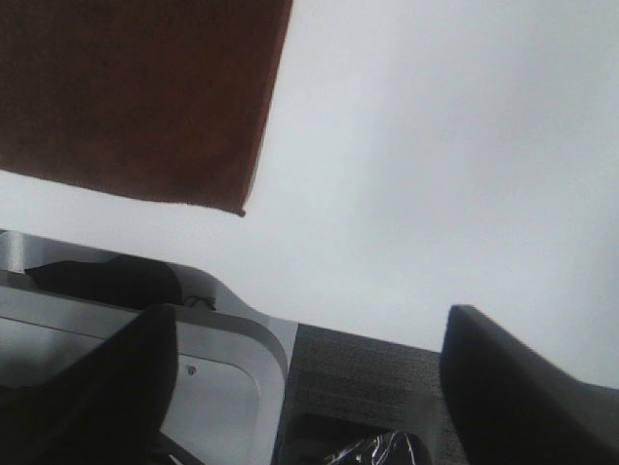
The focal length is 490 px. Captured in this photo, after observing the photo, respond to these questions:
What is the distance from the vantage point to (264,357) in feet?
1.79

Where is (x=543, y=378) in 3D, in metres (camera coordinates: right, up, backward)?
(0.040, -0.025, -0.086)

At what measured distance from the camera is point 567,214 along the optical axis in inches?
11.91

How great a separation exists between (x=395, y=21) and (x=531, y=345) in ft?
0.73

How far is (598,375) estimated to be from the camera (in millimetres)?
331

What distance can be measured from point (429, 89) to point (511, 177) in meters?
0.07

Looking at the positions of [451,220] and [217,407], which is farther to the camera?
[217,407]

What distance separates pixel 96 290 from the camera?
59.7cm

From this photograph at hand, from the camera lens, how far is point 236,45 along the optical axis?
0.944 feet

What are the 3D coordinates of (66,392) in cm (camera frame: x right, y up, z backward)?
(-3.8, -2.5, -7.9)

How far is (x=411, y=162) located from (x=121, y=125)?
0.18 meters

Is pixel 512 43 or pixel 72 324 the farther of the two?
pixel 72 324

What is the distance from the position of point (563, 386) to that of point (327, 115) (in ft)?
0.78

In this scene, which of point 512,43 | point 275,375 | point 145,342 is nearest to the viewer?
point 145,342

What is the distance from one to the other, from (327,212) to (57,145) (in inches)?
7.03

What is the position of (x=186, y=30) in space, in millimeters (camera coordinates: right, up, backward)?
(-73, 120, -287)

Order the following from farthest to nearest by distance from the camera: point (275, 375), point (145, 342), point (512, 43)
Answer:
point (275, 375) > point (512, 43) > point (145, 342)

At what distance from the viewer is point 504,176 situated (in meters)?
0.30

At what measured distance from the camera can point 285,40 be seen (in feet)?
0.94

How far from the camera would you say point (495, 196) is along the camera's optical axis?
303 millimetres

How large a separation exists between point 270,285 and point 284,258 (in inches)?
0.85

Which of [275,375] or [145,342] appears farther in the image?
[275,375]

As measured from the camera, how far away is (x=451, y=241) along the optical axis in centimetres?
31.3
